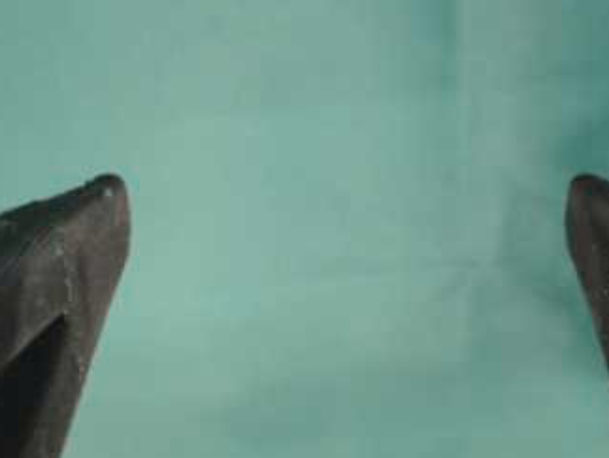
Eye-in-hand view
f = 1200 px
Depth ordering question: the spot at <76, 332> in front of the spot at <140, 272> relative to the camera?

yes

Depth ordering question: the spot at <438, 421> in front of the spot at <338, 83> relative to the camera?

no

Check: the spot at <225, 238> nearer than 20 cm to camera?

no

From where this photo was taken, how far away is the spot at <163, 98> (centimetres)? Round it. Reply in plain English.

Estimated at 42 cm.

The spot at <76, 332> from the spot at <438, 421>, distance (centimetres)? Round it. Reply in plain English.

37 cm or so.

